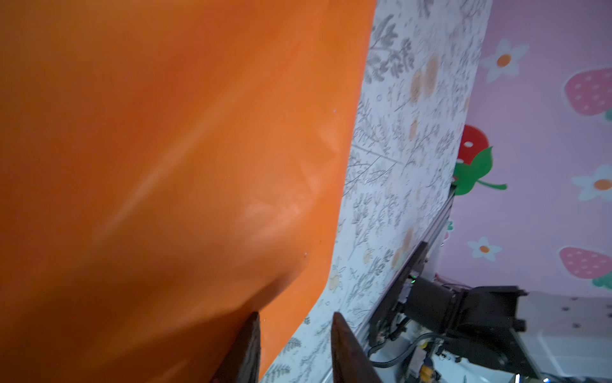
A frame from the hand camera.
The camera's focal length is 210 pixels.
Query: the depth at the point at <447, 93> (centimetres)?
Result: I'd estimate 28.0 centimetres.
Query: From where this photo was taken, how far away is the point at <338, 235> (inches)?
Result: 6.5 inches from the camera.
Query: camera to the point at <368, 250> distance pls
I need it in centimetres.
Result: Around 22.0 centimetres.
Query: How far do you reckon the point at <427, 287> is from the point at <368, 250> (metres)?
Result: They're about 0.168 metres apart.
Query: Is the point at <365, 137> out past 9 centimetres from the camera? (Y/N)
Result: Y
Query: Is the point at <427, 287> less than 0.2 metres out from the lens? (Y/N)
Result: N
